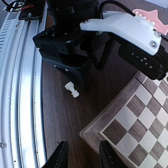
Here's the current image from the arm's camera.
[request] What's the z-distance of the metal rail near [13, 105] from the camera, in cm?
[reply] 18.2 centimeters.
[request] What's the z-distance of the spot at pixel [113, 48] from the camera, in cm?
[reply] 26.7 centimeters.
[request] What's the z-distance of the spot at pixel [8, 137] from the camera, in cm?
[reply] 15.8 centimeters.
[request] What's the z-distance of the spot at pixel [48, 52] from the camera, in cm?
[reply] 12.5 centimeters.
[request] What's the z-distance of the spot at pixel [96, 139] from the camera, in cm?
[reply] 16.0 centimeters.
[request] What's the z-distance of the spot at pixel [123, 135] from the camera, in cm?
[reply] 16.8 centimeters.
